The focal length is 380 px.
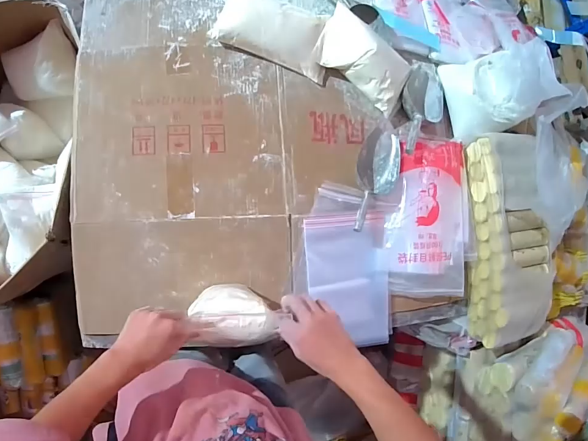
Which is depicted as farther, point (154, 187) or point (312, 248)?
point (312, 248)

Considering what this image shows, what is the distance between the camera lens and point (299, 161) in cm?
83.8

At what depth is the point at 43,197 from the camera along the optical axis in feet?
2.863

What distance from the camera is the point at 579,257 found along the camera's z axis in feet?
3.720

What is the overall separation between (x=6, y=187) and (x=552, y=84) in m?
1.582

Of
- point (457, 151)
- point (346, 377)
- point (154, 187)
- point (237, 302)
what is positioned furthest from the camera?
point (457, 151)

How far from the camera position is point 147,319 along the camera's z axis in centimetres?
47.1

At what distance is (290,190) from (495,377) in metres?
0.819

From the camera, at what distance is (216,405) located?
19.63 inches

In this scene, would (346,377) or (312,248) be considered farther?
(312,248)

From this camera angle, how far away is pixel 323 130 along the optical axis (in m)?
0.860

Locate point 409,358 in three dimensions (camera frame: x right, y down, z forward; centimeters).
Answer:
(48.5, 54.2, 140.3)

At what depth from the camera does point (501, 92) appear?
2.861ft

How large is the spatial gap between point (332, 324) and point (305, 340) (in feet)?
0.147

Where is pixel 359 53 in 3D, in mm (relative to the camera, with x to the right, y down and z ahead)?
(168, -395, 829)

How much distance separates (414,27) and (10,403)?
1884 mm

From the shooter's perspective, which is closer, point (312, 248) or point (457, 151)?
point (312, 248)

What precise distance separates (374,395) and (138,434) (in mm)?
324

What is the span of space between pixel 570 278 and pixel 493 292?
0.501 meters

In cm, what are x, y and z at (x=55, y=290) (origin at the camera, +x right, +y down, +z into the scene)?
(-72.9, 21.4, 97.6)

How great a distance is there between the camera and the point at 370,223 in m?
0.877

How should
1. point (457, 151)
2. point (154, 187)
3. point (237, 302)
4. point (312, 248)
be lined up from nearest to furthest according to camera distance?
point (237, 302) < point (154, 187) < point (312, 248) < point (457, 151)

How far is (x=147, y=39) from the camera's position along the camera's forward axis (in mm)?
738
